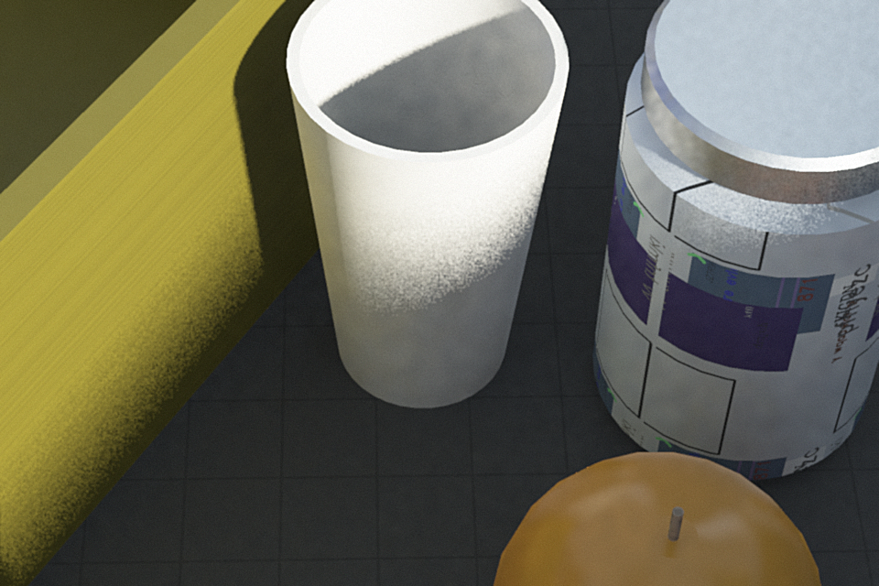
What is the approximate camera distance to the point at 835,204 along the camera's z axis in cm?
47.2

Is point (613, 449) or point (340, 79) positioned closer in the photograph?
point (340, 79)

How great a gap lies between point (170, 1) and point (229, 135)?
154mm

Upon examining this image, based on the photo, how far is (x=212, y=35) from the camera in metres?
0.492

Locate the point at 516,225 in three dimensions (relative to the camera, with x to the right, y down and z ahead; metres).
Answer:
(0.019, -0.017, 0.516)

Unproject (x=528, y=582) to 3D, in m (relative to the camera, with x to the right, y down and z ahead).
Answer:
(0.020, 0.065, 0.469)

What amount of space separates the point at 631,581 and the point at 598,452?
10.8 centimetres

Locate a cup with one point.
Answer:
[425, 214]

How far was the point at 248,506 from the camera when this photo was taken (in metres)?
0.549

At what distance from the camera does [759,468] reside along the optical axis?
1.791 feet

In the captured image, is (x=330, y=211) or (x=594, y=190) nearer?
(x=330, y=211)

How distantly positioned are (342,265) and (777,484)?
5.18 inches

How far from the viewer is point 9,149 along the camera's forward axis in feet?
2.042

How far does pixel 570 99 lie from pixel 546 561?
0.213 metres

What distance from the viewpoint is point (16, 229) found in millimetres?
452

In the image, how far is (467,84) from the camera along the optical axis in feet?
1.776

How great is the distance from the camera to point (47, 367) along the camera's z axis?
49.1 centimetres

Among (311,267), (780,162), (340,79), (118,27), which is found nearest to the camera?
(780,162)
